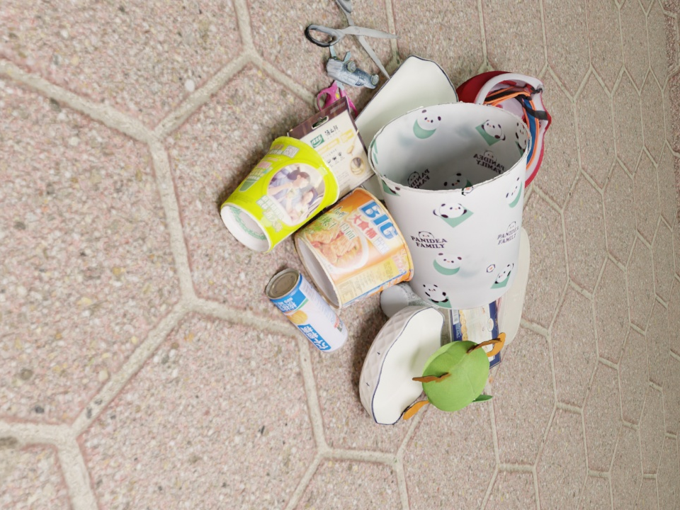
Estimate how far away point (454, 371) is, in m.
1.043
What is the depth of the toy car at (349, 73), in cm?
97.8
